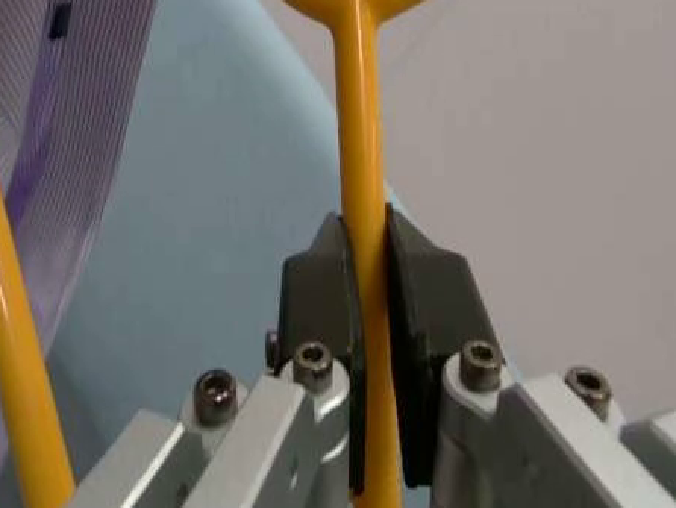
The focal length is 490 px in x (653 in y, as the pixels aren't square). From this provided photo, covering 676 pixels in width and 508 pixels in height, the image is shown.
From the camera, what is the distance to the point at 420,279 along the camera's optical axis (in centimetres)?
10.7

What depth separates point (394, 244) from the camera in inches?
4.62

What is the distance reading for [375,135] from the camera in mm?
126

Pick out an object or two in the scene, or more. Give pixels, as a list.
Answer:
- orange rod (361, 266)

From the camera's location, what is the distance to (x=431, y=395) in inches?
3.66

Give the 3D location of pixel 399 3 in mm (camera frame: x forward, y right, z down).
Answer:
(126, 16, -48)

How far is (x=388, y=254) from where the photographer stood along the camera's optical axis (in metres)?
0.12

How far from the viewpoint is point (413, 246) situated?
0.380 feet

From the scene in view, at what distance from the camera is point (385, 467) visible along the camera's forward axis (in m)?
0.12

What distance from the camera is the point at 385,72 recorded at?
1.950 ft

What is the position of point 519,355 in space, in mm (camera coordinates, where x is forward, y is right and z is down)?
(549, 199, 84)
